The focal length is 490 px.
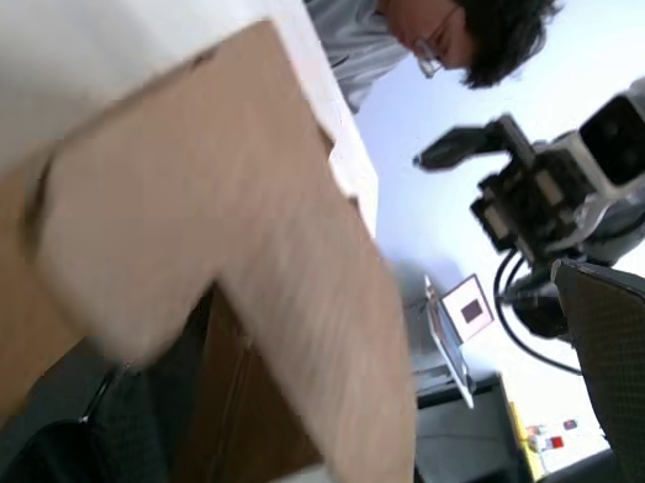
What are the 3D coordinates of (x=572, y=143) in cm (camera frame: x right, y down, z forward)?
(13.5, -5.3, 25.6)

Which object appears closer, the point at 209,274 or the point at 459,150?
the point at 209,274

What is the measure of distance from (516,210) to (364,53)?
2.894 ft

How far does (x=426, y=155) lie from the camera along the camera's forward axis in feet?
0.810

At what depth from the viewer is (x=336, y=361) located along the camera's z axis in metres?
0.086

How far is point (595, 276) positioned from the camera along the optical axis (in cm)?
8.5

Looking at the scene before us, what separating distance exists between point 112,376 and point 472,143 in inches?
8.91

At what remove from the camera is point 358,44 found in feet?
3.384

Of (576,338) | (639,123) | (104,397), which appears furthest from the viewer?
(639,123)

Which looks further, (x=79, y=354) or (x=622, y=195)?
(x=622, y=195)

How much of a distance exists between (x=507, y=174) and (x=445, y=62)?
756 millimetres

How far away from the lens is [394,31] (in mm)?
988

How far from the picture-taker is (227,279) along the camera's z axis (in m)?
0.066

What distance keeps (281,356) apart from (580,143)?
0.242 meters

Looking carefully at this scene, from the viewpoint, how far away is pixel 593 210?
251 mm

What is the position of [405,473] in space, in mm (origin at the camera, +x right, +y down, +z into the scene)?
(17, 47, 98)

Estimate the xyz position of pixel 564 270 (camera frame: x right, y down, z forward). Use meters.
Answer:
(0.050, 0.006, 0.100)

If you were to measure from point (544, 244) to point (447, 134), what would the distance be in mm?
81

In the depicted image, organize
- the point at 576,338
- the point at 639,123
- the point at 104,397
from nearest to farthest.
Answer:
the point at 104,397, the point at 576,338, the point at 639,123

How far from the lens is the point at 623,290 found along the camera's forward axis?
75 millimetres

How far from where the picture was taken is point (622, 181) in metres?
0.239

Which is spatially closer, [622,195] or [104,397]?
[104,397]
